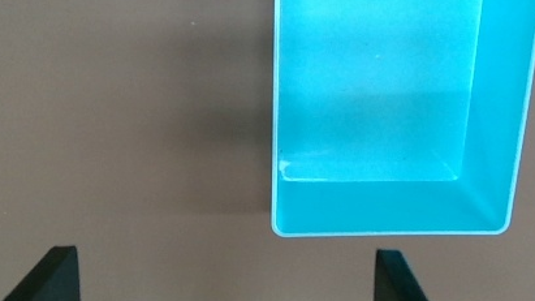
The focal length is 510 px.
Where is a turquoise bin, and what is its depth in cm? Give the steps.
Location: (410, 1)
Endpoints: (273, 66), (532, 70)
Apparent size = √((532 - 273)² + (70 - 66)²) = 259 px
Real size ≈ 25.7 cm
Depth = focal length × real size / apparent size = 510 × 25.7 / 259 = 50.6 cm
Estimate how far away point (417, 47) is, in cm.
55.7
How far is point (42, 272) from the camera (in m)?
0.131
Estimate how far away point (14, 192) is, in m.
0.589
